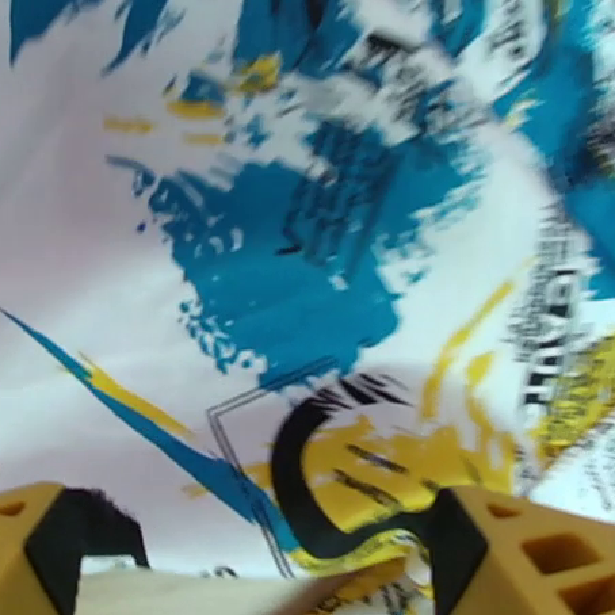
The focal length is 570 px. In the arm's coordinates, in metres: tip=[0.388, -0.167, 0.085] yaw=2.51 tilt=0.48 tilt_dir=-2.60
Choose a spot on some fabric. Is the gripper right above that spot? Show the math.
Fabric: pixel (316, 165)
Spot straight below the gripper: (203, 394)
Offset right in the image ≈ 0.032 m
Offset up in the image ≈ 0.065 m
Image right, in the arm's axes = (cos(yaw), sin(yaw)) = (cos(2.51), sin(2.51)) = (-0.807, 0.590)
Image up, in the arm's axes = (-sin(yaw), cos(yaw)) = (-0.590, -0.807)
Move = offset right × image right + offset up × image up = 0.032 × (-0.807, 0.590) + 0.065 × (-0.590, -0.807) = (-0.064, -0.034) m
Goal = tip + move = (0.388, -0.167) + (-0.064, -0.034) = (0.324, -0.201) m
Length of the move = √((-0.064)² + (-0.034)²) = 0.072 m
Lined up (within 0.02 m)? 0.072 ≥ 0.02, so no
